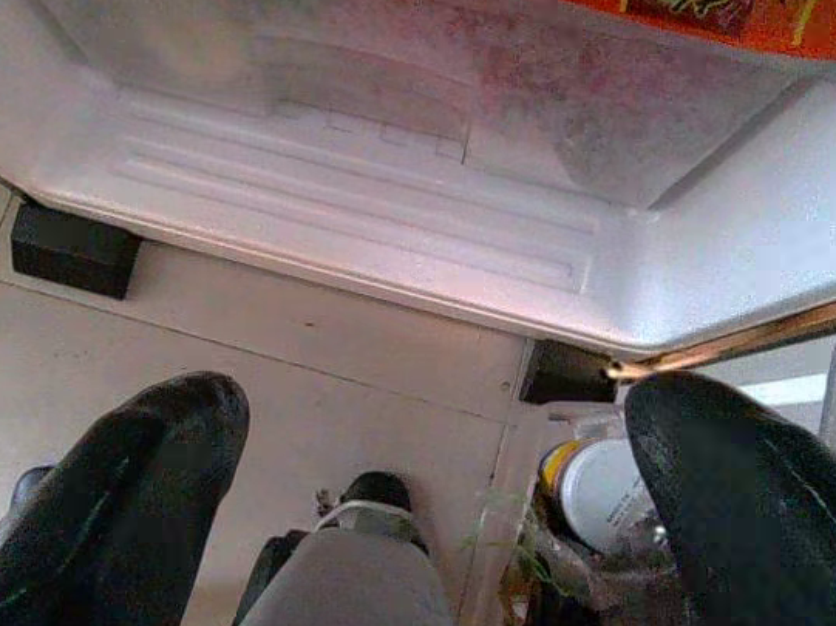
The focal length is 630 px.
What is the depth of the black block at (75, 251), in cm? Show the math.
Real size ≈ 11.5 cm
Edges: (11, 234), (132, 266)
Size in pixels = sqrt((132 - 11)^2 + (266 - 234)^2) = 125 px
Distance from the camera = focal length * real size / size in pixels = 630 * 11.5 / 125 = 58.0 cm
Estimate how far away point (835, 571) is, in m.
0.062
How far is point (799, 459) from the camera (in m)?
0.069
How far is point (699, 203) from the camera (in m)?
0.470
